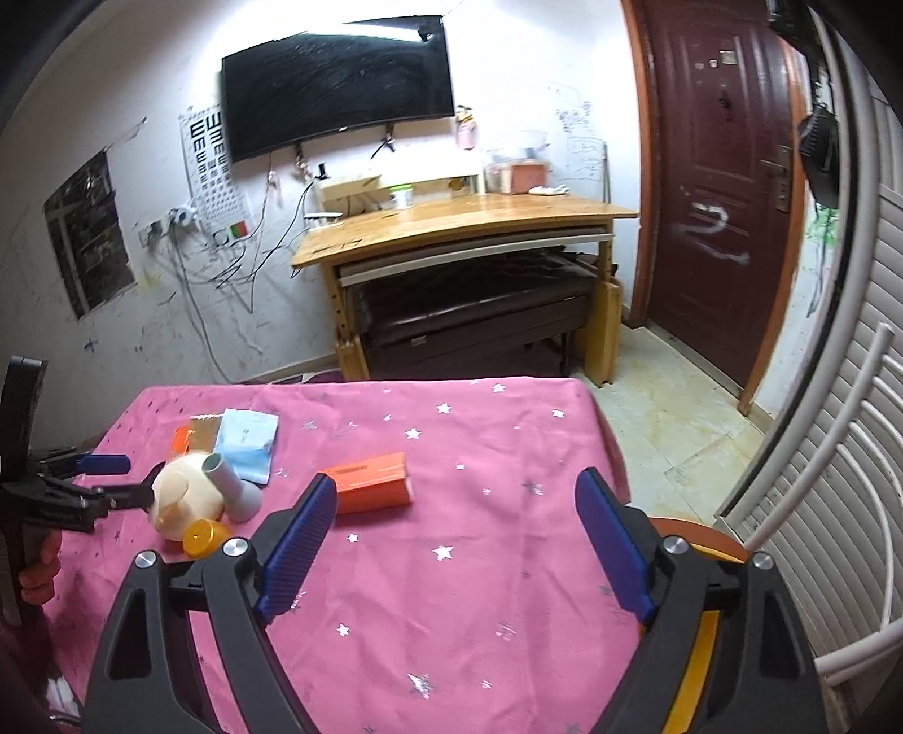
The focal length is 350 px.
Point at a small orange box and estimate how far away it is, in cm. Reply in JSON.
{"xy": [373, 483], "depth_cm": 19.3}
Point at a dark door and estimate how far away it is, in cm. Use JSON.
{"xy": [717, 198], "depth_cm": 100.8}
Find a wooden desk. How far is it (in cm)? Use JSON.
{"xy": [463, 226], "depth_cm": 87.9}
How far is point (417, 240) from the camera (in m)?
0.900
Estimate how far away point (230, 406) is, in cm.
30.6
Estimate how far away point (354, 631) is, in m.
0.140
